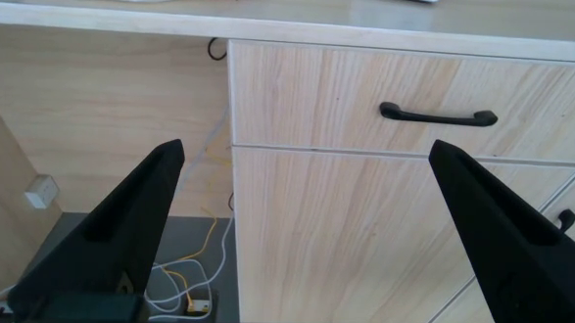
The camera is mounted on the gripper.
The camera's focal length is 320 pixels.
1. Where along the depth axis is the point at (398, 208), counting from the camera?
The camera sees the point at (398, 208) at a depth of 18.1in.
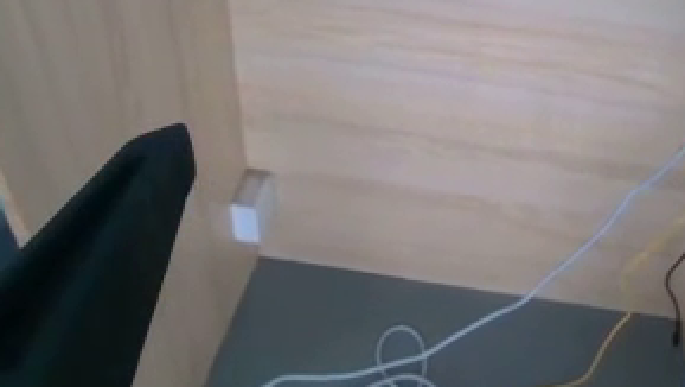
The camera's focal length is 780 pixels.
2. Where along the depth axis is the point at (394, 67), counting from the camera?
The camera sees the point at (394, 67) at a depth of 42.2in.
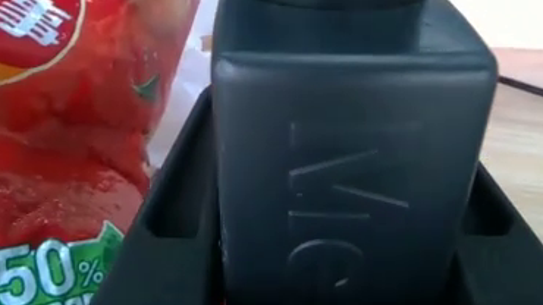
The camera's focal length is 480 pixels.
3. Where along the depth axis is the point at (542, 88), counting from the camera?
The camera sees the point at (542, 88) at a depth of 12.1in.
